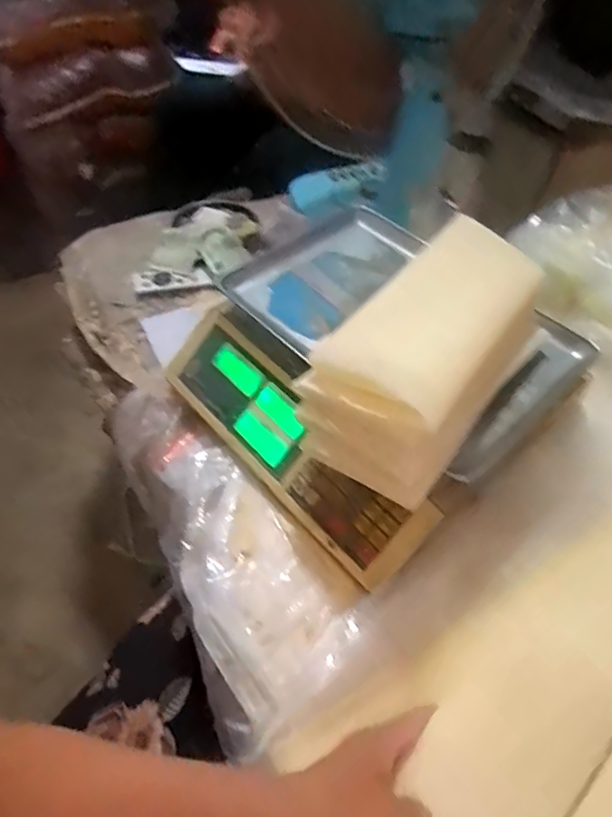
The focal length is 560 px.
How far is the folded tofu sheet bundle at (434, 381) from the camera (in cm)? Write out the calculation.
Opposite edges: (490, 230), (335, 471)
Physical size ~ 24.2 cm
Size in pixels = sqrt((490 - 335)**2 + (471 - 230)**2) = 287 px
Depth = focal length * physical size / size in pixels = 560 * 24.2 / 287 = 47.2 cm
